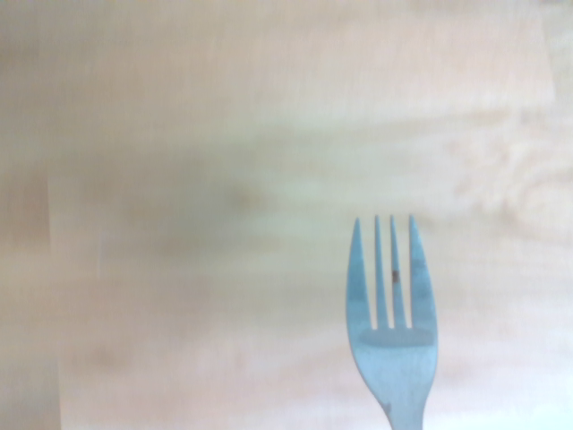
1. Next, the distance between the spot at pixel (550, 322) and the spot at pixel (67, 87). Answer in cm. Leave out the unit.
25.2
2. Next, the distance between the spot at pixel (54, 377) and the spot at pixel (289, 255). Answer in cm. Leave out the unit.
12.1
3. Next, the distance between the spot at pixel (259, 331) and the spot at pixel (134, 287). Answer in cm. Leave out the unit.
6.2
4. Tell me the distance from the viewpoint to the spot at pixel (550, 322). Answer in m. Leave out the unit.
0.248
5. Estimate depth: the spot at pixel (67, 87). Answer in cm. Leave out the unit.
26.6
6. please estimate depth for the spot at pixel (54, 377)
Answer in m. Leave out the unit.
0.251
